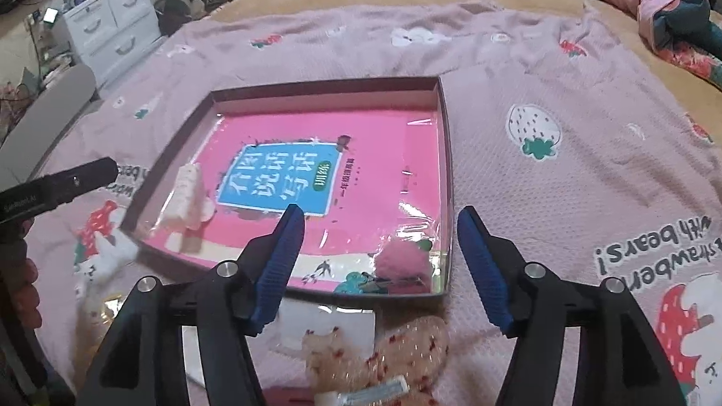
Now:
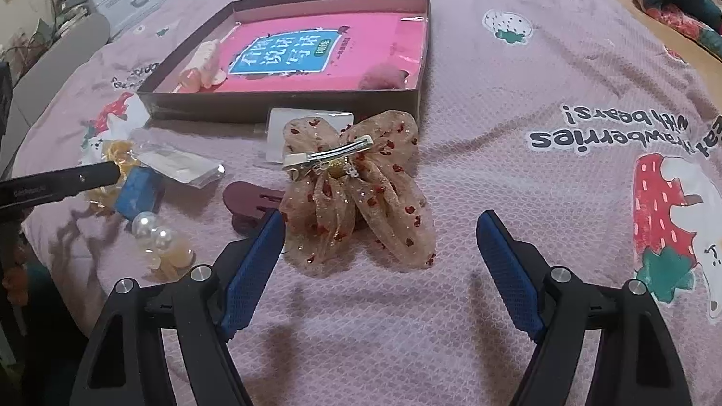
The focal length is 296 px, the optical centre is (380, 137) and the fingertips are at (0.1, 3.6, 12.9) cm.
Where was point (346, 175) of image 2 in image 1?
out of view
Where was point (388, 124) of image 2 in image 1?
[418, 341]
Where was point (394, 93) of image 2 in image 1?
[421, 297]
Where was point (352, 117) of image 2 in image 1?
[374, 316]
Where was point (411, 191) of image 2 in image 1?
out of view
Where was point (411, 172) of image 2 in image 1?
[441, 375]
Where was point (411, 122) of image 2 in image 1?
[442, 334]
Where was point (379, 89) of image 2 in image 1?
[402, 289]
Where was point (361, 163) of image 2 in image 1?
out of view
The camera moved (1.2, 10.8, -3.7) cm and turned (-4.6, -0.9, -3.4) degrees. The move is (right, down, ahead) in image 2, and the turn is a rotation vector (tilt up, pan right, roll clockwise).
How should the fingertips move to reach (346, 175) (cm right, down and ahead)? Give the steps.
Same point in image 1: out of view, so can't triangulate
Depth by eye ≈ 14.2 cm
Right of the camera = (x - centre x) × depth / focal length = (346 - 380) × 14.2 / 296 = -1.6 cm
Down from the camera = (y - centre y) × depth / focal length = (175 - 137) × 14.2 / 296 = 1.8 cm
Offset = (right, down, depth) - fingertips = (-1.6, 1.8, 14.2) - (0.1, 3.6, 12.9) = (-1.7, -1.8, 1.3) cm
Between the fingers? no
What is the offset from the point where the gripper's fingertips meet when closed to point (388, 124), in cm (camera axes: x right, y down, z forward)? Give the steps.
Same point in image 1: (418, 341)
Lens distortion: too large to triangulate
Depth by eye ≈ 16.9 cm
Right of the camera = (x - centre x) × depth / focal length = (388 - 380) × 16.9 / 296 = 0.5 cm
Down from the camera = (y - centre y) × depth / focal length = (124 - 137) × 16.9 / 296 = -0.7 cm
Offset = (right, down, depth) - fingertips = (0.5, -0.7, 16.9) - (0.1, 3.6, 12.9) = (0.4, -4.3, 4.0) cm
Between the fingers? no
